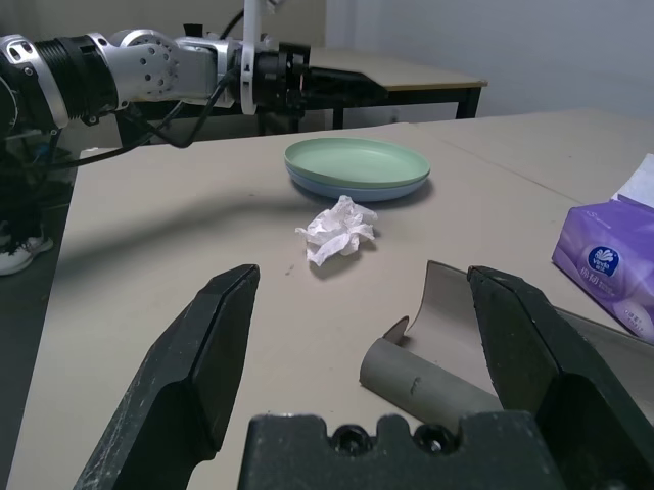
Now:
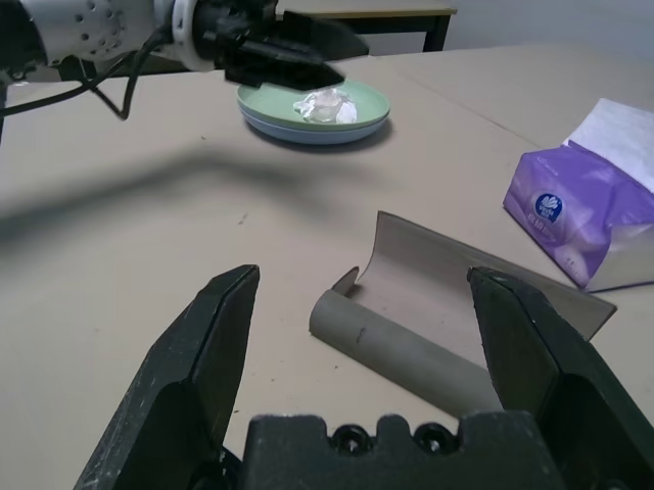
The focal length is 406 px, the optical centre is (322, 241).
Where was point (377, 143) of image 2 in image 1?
[418, 202]
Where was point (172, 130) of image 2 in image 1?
[222, 188]
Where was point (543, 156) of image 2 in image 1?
[592, 210]
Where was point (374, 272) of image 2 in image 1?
[424, 323]
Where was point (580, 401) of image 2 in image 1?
on the gripper
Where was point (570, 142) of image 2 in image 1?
[620, 196]
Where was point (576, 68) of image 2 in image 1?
[613, 132]
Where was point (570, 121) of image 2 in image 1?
[618, 180]
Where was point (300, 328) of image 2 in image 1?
[352, 379]
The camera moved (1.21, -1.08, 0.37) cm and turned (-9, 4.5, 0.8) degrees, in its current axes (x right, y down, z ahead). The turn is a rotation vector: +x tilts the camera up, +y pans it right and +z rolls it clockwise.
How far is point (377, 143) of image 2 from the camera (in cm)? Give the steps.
In image 1: (418, 202)
Lens distortion: small
Without the rotation = (418, 202) rotated by (9, -4.5, -0.8) degrees = (386, 136)
Parallax in x = 386 - 377 = 9 px, too small to triangulate
Depth by eye ≈ 48.0 cm
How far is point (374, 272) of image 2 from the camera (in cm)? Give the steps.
In image 1: (424, 323)
Lens distortion: small
Without the rotation = (424, 323) rotated by (9, -4.5, -0.8) degrees = (390, 256)
Parallax in x = 390 - 374 = 16 px
Pixels from centre = 390 - 322 = 68 px
Depth = (focal length · move right - pixels from centre · move ahead) / parallax = (406 · 1.21 - 68 · 0.37) / 16 = (491.26 - 25.16) / 16 = 466.1 / 16 = 29.1 cm
